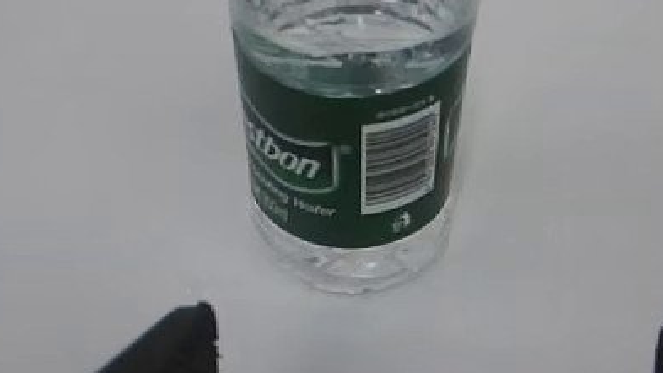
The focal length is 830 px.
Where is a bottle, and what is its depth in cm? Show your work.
Location: (331, 193)
Edges: (233, 38), (471, 38)
Span in the image = 471 - 233 = 238 px
Real span ≈ 5.5 cm
Depth = focal length × real span / span in the image = 830 × 5.5 / 238 = 19.2 cm
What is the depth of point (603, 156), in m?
0.287
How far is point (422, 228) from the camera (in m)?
0.225
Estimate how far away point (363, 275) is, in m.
0.228
